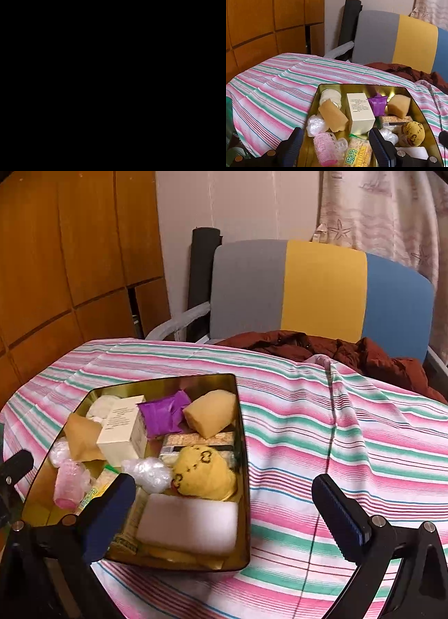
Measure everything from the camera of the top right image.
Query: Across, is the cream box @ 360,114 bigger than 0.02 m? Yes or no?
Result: Yes.
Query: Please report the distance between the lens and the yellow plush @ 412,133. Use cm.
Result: 19.0 cm.
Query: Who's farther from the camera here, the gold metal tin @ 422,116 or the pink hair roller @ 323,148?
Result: The gold metal tin.
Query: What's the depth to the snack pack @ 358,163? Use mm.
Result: 184 mm.
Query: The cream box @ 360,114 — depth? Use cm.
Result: 24.8 cm.
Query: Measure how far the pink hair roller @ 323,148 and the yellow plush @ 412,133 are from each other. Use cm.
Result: 17.4 cm.
